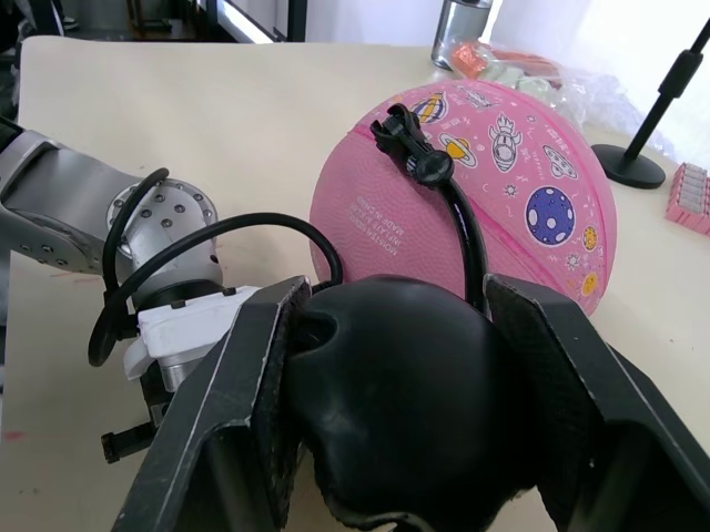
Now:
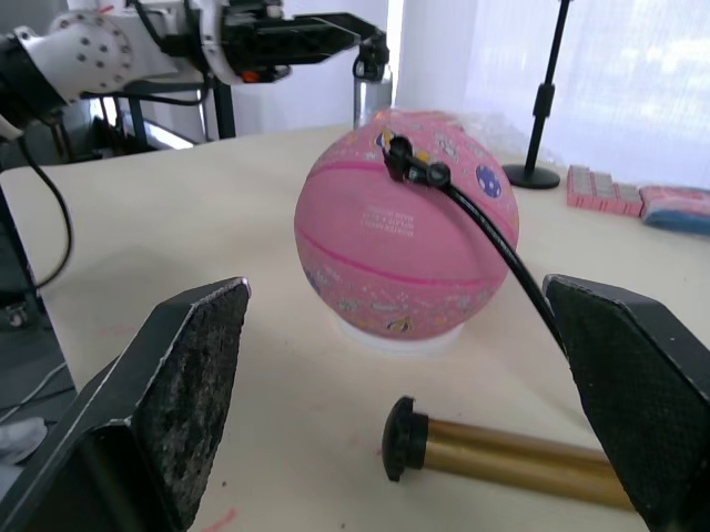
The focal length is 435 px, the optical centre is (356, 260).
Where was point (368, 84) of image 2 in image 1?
[460, 5]
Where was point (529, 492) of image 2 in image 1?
out of view
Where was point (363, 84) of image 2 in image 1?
[454, 4]
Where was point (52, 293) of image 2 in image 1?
hidden
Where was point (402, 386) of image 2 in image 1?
hidden
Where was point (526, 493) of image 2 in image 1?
out of view
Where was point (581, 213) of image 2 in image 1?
[680, 233]
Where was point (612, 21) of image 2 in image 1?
out of view
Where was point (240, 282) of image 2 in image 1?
on the gripper
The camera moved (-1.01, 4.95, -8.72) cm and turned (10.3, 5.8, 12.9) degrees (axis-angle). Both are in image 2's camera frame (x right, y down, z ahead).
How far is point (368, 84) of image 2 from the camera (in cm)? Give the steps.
In image 1: (460, 5)
Lens distortion: small
With the camera's turn undone = (460, 5) rotated by (-10.3, -5.8, -12.9) degrees = (363, 93)
Shift in y = 93 - 84 = 9 px, too small to triangulate
Depth: about 87.1 cm
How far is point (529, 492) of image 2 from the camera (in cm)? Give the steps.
In image 1: out of view, so can't triangulate
Depth: about 23.6 cm
